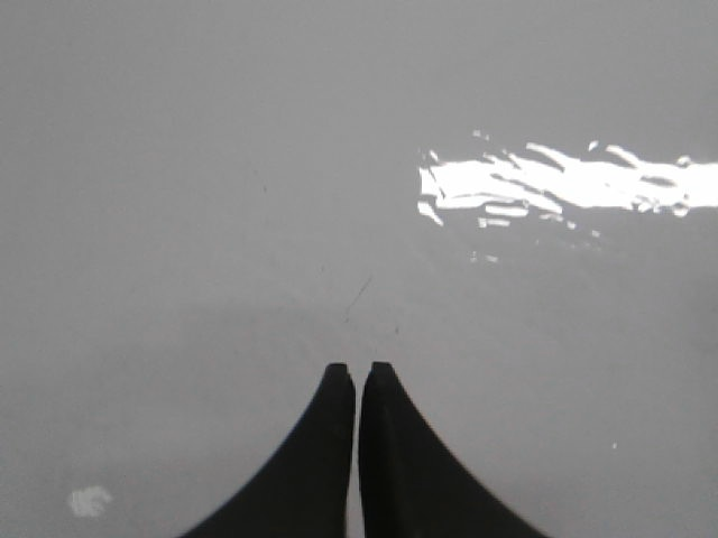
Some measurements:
Query: How much distance separates the camera from pixel column 110, row 178?
Options: 62 millimetres | 98 millimetres | 153 millimetres | 240 millimetres
Result: 240 millimetres
Query: I'd like to know the distance between pixel column 272, row 303 and pixel column 77, row 427.
Options: 37 millimetres | 56 millimetres | 86 millimetres | 24 millimetres
Result: 86 millimetres
Query: I want to know how far pixel column 472, row 424 is from pixel column 27, row 313.
Options: 181 millimetres | 54 millimetres | 98 millimetres | 333 millimetres
Result: 181 millimetres
Query: Not the pixel distance, the real one: how far is pixel column 22, row 442 from pixel column 110, row 178?
Options: 109 millimetres | 70 millimetres
Result: 109 millimetres
Query: How far does the camera sit from pixel column 272, row 303?
Options: 332 millimetres | 501 millimetres | 220 millimetres | 755 millimetres
Result: 220 millimetres
